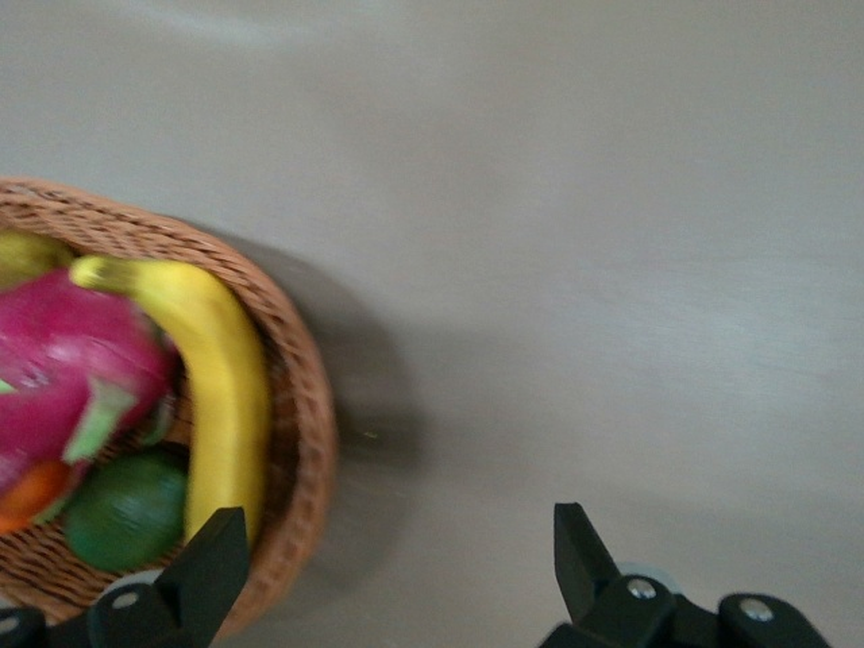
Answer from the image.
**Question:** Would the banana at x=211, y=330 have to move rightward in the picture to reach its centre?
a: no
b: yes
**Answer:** b: yes

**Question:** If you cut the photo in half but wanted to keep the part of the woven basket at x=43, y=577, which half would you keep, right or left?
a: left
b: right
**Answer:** a: left

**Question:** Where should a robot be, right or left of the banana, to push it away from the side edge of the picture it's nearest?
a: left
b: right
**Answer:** a: left

